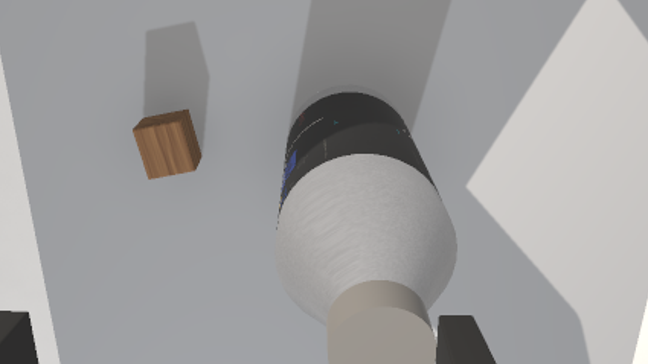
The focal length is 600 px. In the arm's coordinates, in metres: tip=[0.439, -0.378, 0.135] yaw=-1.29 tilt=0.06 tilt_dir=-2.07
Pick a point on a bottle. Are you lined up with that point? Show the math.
Bottle: at (363, 238)
Spot straight below the gripper: (285, 69)
Gap right in the image: about 0.029 m
Gap up in the image: about -0.022 m
Image right, in the arm's axes = (cos(yaw), sin(yaw)) = (cos(-1.29), sin(-1.29)) = (0.277, -0.961)
Image up, in the arm's axes = (-sin(yaw), cos(yaw)) = (0.961, 0.277)
Move = gap right * image right + gap up * image up = 0.029 * (0.277, -0.961) + (-0.022) * (0.961, 0.277) = (-0.013, -0.034) m
Goal = tip + move = (0.439, -0.378) + (-0.013, -0.034) = (0.426, -0.412) m
Length of the move = sqrt((-0.013)^2 + (-0.034)^2) = 0.036 m
Lined up (within 0.02 m)? 0.036 >= 0.02, so no
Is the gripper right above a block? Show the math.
Block: at (168, 143)
Spot straight below the gripper: (285, 69)
Gap right in the image: about -0.058 m
Gap up in the image: about -0.032 m
Image right, in the arm's axes = (cos(yaw), sin(yaw)) = (cos(-1.29), sin(-1.29)) = (0.277, -0.961)
Image up, in the arm's axes = (-sin(yaw), cos(yaw)) = (0.961, 0.277)
Move = gap right * image right + gap up * image up = -0.058 * (0.277, -0.961) + (-0.032) * (0.961, 0.277) = (-0.047, 0.047) m
Goal = tip + move = (0.439, -0.378) + (-0.047, 0.047) = (0.392, -0.331) m
Length of the move = sqrt((-0.047)^2 + 0.047^2) = 0.066 m
Lined up (within 0.02 m)? 0.066 >= 0.02, so no
